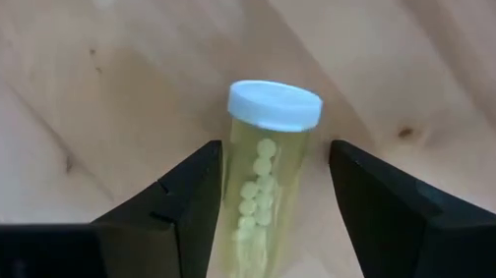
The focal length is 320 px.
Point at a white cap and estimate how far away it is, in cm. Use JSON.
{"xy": [276, 105], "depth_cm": 9.1}
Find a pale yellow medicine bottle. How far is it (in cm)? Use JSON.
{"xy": [261, 185], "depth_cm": 10.2}
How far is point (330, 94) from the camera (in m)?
0.104
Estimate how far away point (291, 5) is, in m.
0.099
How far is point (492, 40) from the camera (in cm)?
9.6
